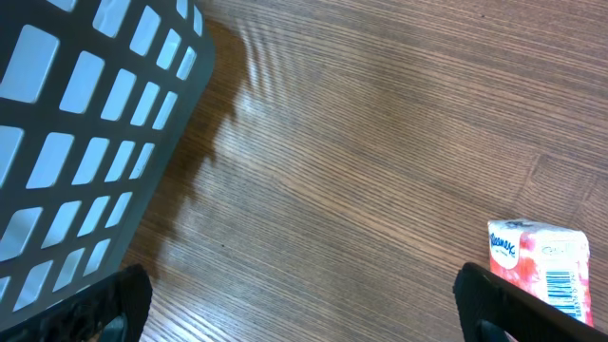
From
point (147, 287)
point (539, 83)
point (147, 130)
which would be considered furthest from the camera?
point (539, 83)

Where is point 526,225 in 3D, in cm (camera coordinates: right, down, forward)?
(13.7, 3.3, 18.9)

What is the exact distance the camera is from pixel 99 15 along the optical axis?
124 mm

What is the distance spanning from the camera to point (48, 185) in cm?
13.6

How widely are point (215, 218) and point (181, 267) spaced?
0.163ft

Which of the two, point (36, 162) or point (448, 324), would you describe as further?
point (448, 324)

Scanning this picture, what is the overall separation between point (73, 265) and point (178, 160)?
104mm

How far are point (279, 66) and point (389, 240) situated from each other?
0.16 m

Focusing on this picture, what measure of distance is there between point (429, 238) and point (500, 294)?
0.505 ft

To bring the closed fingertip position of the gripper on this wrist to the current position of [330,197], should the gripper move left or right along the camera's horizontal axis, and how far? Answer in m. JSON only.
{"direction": "right", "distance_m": 0.020}

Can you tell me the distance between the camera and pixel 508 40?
0.711 feet

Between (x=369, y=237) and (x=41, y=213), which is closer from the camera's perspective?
(x=41, y=213)

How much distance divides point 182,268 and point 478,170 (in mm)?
239

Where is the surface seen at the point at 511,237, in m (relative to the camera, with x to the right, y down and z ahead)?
(0.122, 0.039, 0.180)

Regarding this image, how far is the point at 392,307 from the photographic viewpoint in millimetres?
224

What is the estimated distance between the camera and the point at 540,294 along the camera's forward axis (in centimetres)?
16.3

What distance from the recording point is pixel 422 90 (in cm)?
22.5

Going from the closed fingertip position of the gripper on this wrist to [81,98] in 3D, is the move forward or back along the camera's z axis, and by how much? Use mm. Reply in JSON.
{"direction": "forward", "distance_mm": 37}

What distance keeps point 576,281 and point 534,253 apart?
0.072 ft

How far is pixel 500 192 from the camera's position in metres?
0.21

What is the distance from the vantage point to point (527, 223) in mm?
196

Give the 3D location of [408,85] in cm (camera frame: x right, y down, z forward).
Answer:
(7.7, -6.4, 22.7)

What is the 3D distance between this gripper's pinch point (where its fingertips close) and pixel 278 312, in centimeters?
16.2

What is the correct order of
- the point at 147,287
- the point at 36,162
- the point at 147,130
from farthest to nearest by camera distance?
the point at 147,130 → the point at 36,162 → the point at 147,287

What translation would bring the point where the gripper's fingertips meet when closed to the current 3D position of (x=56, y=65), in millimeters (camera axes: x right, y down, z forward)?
(-93, -74, 20)

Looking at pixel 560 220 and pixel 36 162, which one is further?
pixel 560 220

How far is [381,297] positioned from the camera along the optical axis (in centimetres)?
22.6
